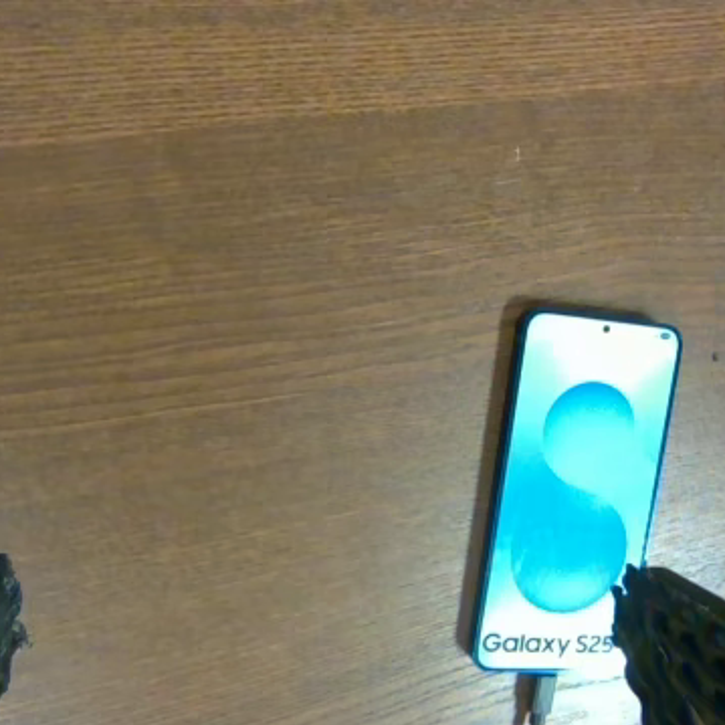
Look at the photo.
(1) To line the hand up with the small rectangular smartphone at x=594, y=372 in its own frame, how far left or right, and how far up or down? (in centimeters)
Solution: The in-plane displacement from the gripper axis to the small rectangular smartphone at x=594, y=372 amounts to 11.4 cm to the right and 5.3 cm down.
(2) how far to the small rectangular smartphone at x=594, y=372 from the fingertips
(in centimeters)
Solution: From the end effector fingertips to the small rectangular smartphone it is 21.8 cm.
